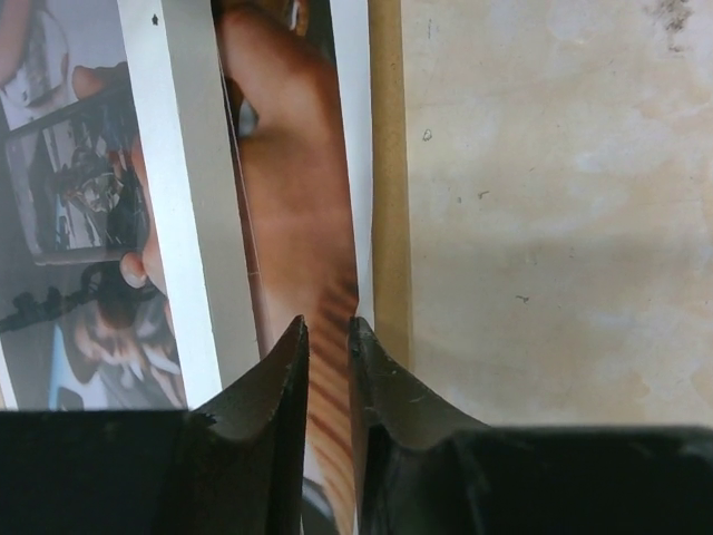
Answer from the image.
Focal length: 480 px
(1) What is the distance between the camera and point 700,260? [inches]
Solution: 4.4in.
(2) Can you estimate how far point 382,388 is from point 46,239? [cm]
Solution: 23.4cm.
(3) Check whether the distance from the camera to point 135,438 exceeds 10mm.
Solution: Yep.
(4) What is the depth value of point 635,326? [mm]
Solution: 123mm.
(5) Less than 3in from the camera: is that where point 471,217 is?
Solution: Nope.
